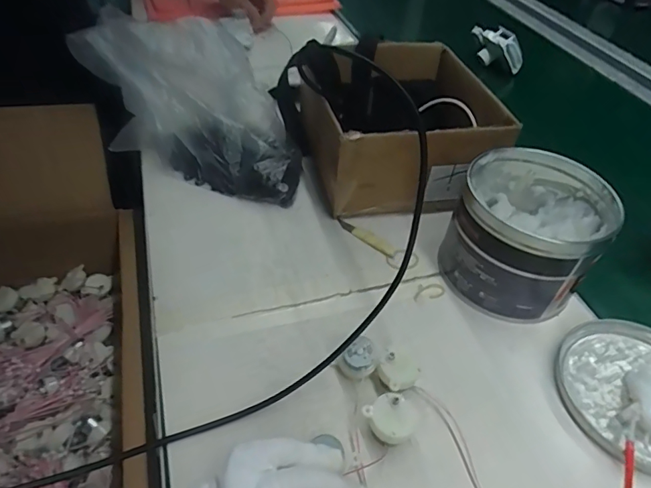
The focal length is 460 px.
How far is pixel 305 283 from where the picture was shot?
431 millimetres

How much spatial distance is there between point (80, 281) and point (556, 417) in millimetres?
576

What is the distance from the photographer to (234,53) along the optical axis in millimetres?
489

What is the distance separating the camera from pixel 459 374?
0.375 m

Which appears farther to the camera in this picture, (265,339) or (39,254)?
(39,254)

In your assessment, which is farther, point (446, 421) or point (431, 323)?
point (431, 323)

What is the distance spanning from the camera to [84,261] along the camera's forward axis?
2.041 feet

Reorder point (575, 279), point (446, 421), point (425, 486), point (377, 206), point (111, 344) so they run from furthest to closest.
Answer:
point (111, 344), point (377, 206), point (575, 279), point (446, 421), point (425, 486)

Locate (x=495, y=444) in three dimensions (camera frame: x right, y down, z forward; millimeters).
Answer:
(125, 146, 338)

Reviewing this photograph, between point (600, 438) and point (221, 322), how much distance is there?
12.07 inches

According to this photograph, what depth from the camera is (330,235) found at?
48.0 cm

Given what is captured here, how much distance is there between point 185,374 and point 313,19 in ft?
2.532

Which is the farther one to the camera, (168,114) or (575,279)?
(168,114)

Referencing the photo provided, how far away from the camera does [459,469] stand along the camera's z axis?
32.2cm

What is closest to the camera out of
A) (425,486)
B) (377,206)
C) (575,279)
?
(425,486)

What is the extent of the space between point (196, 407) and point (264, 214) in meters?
0.221

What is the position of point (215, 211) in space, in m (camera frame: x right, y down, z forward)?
(-0.119, -0.035, 0.498)

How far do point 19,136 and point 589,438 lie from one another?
2.118 ft

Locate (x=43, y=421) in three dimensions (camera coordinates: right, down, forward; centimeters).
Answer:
(-29.2, 18.4, 47.9)

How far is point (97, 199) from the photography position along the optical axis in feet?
1.931

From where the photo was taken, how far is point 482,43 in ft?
2.635

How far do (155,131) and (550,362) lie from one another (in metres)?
0.449

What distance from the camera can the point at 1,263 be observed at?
60.7 cm
